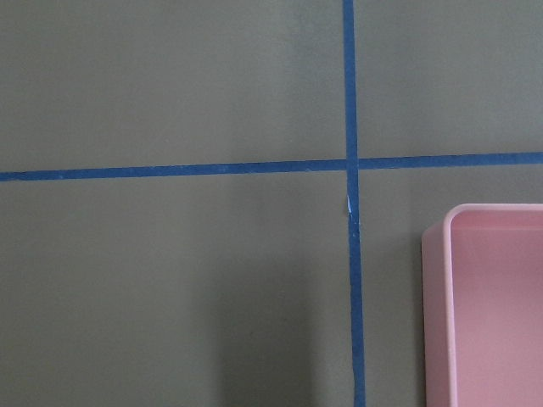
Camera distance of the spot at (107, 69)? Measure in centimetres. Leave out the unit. 40
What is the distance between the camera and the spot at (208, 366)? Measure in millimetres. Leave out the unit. 357
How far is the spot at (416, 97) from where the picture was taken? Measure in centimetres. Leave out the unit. 35
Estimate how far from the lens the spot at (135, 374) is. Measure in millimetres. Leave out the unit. 366
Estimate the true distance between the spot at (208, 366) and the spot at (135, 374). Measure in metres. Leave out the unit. 0.07
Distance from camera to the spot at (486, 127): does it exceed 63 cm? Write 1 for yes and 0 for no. 0
